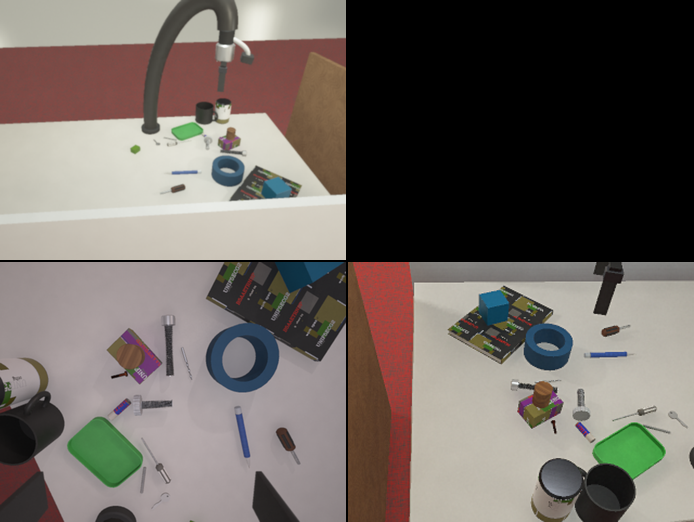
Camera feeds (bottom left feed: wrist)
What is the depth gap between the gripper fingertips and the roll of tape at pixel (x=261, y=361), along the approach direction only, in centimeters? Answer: Still 26.3 cm.
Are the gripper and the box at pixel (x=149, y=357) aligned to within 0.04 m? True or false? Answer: false
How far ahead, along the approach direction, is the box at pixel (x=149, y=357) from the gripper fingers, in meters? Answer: Looks like 0.250 m.
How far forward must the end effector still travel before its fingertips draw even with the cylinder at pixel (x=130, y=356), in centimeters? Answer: About 20.5 cm along the axis.
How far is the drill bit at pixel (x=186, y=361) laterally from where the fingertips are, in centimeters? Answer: For the drill bit at pixel (x=186, y=361): 3.9 cm to the right.
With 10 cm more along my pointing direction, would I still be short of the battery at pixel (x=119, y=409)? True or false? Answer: true
